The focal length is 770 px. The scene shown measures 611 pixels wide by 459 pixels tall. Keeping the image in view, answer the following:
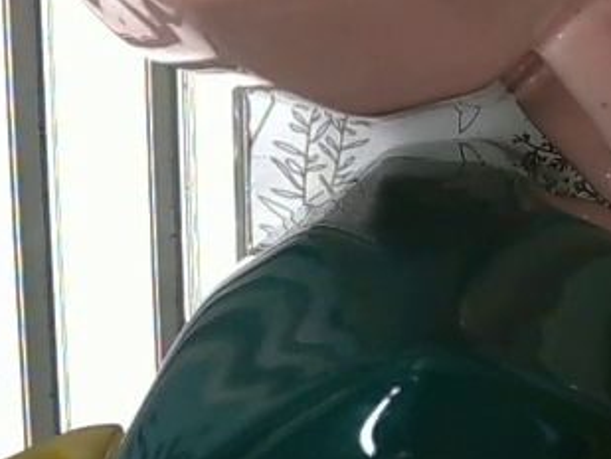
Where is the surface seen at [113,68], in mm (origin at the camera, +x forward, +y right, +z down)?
(169, -39, -34)

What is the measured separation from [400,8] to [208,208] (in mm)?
112

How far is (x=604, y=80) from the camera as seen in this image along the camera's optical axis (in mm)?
77

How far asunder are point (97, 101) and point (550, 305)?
12.4cm

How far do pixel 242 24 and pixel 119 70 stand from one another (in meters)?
0.113

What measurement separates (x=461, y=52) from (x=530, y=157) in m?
0.090

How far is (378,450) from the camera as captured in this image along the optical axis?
0.203 feet

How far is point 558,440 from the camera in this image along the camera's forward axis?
61 mm

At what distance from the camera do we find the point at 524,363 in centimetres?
6.4

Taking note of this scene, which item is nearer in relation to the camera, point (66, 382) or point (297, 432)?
point (297, 432)

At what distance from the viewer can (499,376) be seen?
0.062m

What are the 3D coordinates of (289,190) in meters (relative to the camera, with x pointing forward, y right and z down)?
(0.166, -0.003, -0.008)

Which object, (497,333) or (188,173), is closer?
(497,333)

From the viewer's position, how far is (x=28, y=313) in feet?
0.592

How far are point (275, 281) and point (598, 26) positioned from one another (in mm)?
43

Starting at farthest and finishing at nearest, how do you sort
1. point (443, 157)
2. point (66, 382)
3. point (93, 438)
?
point (66, 382) → point (443, 157) → point (93, 438)

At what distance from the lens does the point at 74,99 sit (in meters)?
0.172

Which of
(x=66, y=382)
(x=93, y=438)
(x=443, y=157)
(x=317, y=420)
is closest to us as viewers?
(x=317, y=420)

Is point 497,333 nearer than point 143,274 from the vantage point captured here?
Yes

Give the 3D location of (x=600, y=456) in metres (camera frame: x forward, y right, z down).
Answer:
(0.061, 0.024, 0.019)

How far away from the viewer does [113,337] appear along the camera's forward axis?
17.8cm

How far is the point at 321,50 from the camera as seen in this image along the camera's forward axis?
0.068 meters

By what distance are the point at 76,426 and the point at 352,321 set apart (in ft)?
0.419
